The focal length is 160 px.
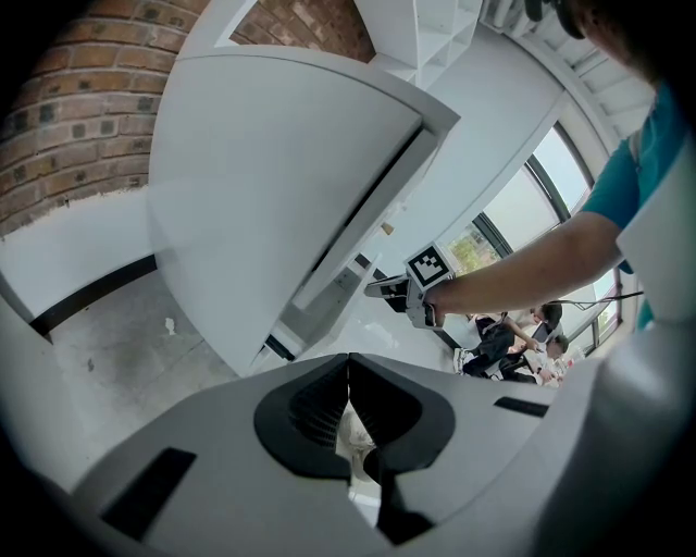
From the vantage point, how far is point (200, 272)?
0.834 ft

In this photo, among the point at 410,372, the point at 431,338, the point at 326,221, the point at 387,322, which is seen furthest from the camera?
the point at 431,338

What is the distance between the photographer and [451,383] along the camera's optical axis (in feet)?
0.20

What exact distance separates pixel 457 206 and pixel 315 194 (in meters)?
1.41

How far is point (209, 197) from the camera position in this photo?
16.5 centimetres

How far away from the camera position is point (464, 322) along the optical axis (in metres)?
1.41

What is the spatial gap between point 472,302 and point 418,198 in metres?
1.19

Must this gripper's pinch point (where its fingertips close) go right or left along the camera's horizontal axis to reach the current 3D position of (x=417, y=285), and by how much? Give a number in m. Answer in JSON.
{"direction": "right", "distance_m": 0.118}

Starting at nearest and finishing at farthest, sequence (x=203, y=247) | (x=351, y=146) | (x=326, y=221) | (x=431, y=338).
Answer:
1. (x=351, y=146)
2. (x=326, y=221)
3. (x=203, y=247)
4. (x=431, y=338)

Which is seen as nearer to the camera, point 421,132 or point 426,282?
point 421,132

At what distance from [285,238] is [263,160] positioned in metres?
0.08

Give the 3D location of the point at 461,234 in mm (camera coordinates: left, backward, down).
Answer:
(-1162, -1438, -424)

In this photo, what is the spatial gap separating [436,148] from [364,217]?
7.5 cm

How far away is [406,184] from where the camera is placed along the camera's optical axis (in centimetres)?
10.7

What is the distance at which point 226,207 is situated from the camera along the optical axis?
0.16m

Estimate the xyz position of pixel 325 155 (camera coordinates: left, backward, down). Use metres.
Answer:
(0.015, -0.104, -0.089)

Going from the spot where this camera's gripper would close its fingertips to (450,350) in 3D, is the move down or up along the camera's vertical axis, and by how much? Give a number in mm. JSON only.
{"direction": "down", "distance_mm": 725}

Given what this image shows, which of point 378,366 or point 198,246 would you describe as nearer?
point 378,366

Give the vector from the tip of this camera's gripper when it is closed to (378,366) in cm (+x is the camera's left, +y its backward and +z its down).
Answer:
(-1.0, 2.5, -0.3)

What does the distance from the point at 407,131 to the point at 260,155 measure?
12.5cm

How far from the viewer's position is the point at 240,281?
0.20 meters

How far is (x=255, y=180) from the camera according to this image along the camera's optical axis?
0.13 metres

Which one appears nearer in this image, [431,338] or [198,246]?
[198,246]

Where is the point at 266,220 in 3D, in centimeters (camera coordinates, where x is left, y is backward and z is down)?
(7.8, -14.7, -5.5)

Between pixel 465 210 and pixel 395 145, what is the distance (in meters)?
1.42

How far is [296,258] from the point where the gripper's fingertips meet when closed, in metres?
0.10

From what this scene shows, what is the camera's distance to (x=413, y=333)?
1322mm
